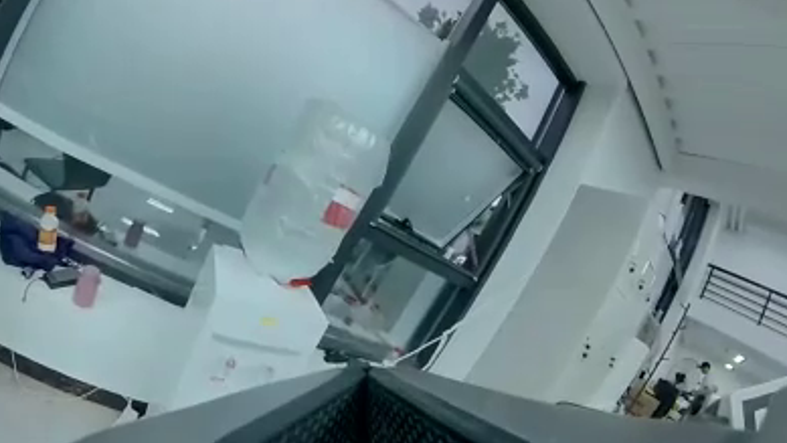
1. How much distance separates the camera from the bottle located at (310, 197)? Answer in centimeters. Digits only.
67.0
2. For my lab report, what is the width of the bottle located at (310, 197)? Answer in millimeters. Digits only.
231
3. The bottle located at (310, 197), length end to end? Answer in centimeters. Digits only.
41.7
